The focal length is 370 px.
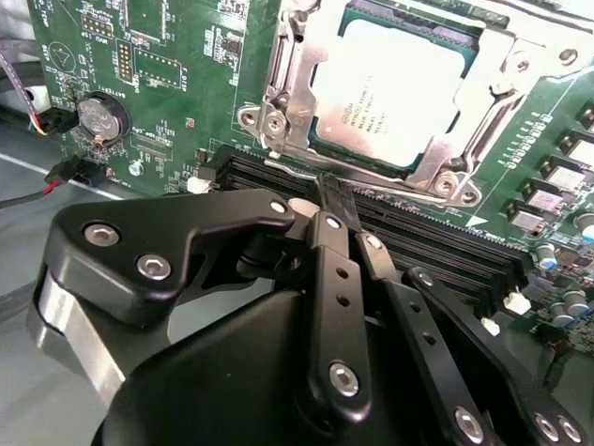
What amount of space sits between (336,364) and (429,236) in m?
0.111

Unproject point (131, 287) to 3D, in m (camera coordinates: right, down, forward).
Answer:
(-0.030, 0.012, 0.067)

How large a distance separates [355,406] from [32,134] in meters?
0.230

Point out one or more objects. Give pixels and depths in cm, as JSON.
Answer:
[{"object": "green motherboard", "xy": [176, 54], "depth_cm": 14.2}, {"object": "cpu cover", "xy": [288, 83], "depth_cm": 13.2}]

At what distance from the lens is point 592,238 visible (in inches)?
5.41

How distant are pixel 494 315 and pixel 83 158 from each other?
21.1cm

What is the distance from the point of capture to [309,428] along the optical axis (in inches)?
2.40

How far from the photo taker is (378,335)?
9.0 cm

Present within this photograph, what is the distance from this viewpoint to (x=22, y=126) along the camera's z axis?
20.6 cm

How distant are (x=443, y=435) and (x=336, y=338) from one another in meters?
0.024

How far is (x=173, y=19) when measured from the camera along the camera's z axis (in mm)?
134

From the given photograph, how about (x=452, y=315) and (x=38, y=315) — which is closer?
(x=38, y=315)

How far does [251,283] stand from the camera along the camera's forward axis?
0.112 metres

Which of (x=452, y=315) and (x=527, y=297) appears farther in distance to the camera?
(x=527, y=297)

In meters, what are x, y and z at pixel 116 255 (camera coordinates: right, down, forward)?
(-0.034, 0.006, 0.070)

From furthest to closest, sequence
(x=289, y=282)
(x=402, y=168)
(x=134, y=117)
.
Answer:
(x=134, y=117), (x=402, y=168), (x=289, y=282)

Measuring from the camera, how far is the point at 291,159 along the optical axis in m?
0.155

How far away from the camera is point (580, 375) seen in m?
0.179
